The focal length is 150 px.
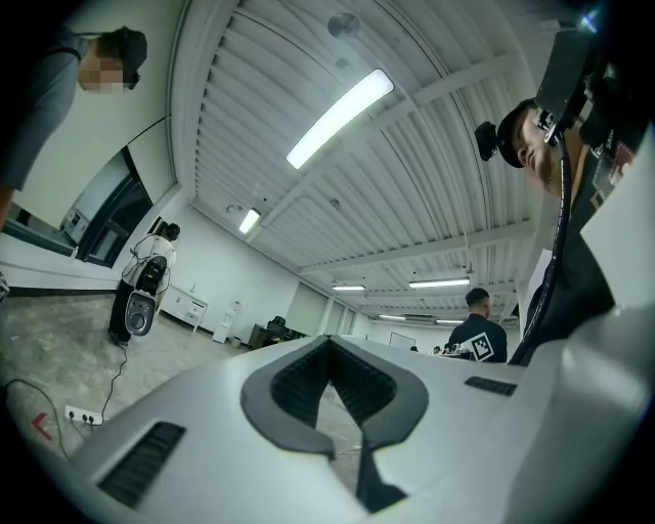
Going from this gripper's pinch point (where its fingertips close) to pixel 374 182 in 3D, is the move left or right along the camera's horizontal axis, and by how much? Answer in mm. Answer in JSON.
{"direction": "right", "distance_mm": 578}

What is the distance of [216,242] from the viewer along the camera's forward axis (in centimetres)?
390.8

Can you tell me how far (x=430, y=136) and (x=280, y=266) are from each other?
5024 millimetres

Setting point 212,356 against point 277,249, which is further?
point 277,249

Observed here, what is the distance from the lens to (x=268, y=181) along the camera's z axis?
2.328 metres

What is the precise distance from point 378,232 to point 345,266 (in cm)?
135.8

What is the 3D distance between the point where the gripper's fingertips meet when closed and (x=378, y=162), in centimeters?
197.4

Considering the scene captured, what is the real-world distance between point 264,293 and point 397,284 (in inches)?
157.30

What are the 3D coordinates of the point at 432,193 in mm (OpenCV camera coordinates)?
(1306, -860, 1656)

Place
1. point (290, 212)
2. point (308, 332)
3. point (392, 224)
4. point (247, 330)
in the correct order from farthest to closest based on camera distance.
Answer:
point (308, 332), point (247, 330), point (290, 212), point (392, 224)

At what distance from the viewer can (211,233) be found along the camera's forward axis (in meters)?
3.828

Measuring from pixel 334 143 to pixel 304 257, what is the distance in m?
3.328

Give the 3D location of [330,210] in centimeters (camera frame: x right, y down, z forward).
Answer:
(2.7, -86.9, 252.8)

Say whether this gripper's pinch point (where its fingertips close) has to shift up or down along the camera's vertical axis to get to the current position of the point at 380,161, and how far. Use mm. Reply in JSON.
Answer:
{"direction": "up", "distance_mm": 1207}

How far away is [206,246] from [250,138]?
3344 millimetres

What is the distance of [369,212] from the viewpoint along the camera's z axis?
2285 mm

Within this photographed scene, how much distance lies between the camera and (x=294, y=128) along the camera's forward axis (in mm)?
1456

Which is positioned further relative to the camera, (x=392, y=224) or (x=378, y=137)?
(x=392, y=224)

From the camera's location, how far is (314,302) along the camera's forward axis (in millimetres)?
6010

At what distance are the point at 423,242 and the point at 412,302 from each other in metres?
3.088

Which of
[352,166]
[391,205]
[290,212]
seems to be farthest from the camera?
[290,212]

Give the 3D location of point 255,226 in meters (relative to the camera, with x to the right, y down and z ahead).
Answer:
(-1.884, -0.916, 3.749)

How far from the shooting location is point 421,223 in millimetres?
2139

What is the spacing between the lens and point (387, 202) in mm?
2018

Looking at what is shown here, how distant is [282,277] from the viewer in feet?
16.924

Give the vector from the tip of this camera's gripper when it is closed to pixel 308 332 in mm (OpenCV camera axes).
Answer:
(-765, 2618, 5503)

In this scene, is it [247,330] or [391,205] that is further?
[247,330]
